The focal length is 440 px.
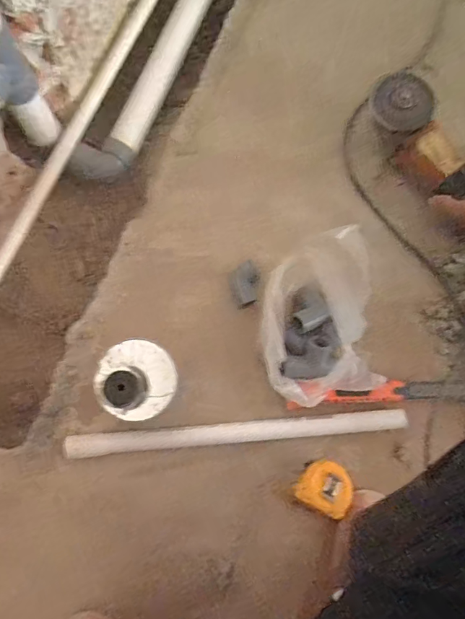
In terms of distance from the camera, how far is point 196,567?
55.9 cm

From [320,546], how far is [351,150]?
0.581 m

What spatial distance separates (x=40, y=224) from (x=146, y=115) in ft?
0.823

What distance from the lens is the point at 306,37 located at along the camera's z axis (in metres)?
0.713

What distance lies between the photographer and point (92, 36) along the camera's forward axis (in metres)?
0.689

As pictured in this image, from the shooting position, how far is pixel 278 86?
27.39 inches

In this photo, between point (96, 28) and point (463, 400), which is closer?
point (463, 400)

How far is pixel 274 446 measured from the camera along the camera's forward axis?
595 mm

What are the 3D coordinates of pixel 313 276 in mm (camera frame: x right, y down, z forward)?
(104, -43, 566)

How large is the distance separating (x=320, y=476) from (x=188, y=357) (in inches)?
9.53

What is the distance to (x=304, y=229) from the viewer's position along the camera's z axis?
0.642 m

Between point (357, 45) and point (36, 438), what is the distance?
78.3 cm

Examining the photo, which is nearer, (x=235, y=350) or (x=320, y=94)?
(x=235, y=350)

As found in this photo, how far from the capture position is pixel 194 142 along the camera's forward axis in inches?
26.82

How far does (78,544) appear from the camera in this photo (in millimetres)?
569

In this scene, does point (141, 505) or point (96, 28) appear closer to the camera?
point (141, 505)

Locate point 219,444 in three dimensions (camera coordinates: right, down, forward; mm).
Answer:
(-17, 187, 598)

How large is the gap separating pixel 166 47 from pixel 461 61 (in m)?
0.478

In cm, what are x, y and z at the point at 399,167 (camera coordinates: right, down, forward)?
(24.3, -20.7, 63.8)

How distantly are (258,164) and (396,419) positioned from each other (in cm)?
42.7

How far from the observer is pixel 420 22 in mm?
717
